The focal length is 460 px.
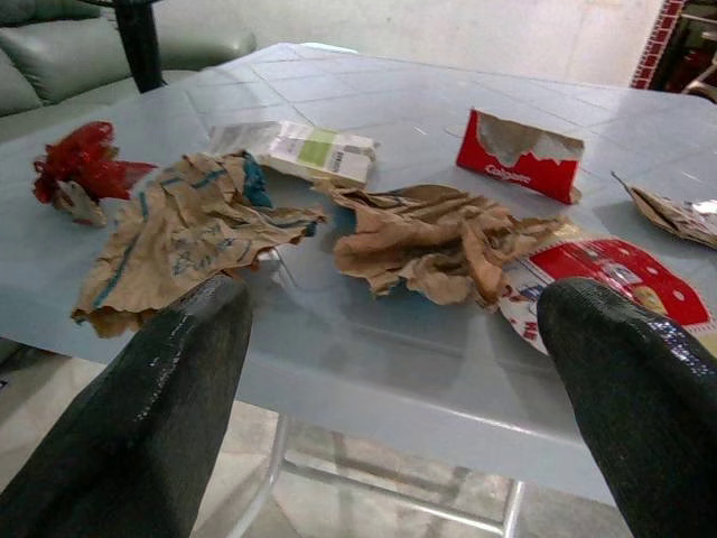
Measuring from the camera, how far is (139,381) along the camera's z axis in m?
0.062

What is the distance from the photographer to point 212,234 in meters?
0.230

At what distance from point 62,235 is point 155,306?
0.447 ft

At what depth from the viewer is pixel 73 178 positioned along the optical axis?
0.919 ft

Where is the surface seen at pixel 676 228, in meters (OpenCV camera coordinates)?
(0.239, -0.030, 0.341)

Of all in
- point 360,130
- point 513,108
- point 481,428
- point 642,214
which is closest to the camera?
point 481,428

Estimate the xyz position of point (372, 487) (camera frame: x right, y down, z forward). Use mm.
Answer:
(22, 377, 775)

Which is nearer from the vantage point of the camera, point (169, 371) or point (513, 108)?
point (169, 371)

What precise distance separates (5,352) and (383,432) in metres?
1.112

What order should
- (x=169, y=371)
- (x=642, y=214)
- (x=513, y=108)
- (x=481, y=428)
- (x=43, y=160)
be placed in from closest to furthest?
(x=169, y=371)
(x=481, y=428)
(x=43, y=160)
(x=642, y=214)
(x=513, y=108)

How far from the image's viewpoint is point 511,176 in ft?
1.282

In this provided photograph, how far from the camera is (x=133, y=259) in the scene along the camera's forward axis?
21.9 centimetres

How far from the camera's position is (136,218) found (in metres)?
0.245

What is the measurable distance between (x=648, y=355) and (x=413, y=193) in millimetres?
277

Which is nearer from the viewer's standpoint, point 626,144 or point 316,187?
point 316,187

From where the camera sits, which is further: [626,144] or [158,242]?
[626,144]

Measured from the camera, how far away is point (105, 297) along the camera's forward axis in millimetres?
193

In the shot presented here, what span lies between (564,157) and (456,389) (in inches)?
9.31

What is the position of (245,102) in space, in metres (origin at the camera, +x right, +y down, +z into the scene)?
(-0.139, -0.201, 0.551)

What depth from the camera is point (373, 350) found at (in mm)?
221

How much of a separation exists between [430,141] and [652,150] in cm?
27.1

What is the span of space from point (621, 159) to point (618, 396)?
0.496m

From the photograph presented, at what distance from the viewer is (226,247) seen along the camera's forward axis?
0.218m
